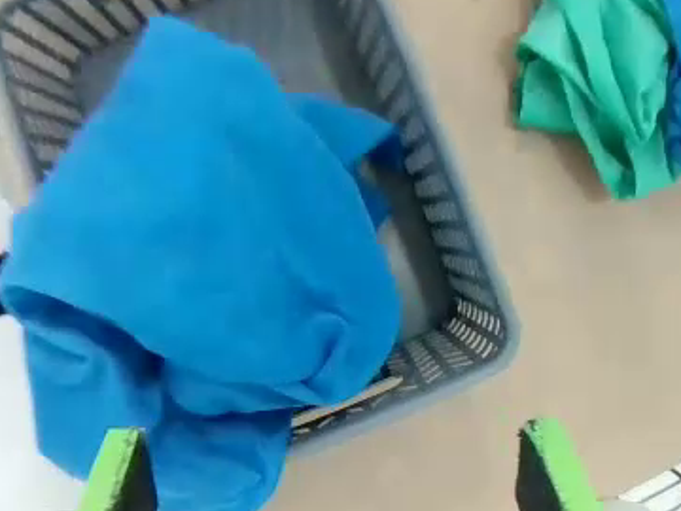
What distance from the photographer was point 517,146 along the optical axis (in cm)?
48.0

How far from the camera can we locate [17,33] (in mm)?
368

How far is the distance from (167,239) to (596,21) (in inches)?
12.13

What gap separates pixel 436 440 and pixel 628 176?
0.777 feet

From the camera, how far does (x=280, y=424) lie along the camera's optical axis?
0.38 meters

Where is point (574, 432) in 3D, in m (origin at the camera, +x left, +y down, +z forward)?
(-0.179, 0.136, 0.497)

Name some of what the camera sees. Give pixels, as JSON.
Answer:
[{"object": "basket", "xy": [415, 131]}]

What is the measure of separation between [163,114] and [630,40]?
298 millimetres

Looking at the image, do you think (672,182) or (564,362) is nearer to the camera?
(672,182)

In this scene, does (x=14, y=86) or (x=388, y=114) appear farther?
(x=388, y=114)

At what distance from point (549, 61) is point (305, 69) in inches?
6.60

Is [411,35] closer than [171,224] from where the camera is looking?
No

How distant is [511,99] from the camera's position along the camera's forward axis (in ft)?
1.57

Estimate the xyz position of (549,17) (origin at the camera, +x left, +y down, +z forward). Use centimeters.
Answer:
(-13.8, -15.9, 42.5)

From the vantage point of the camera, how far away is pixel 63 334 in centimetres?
31.8

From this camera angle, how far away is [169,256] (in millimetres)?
311

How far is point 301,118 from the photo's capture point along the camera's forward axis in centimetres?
39.5

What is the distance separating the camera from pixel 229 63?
337 mm
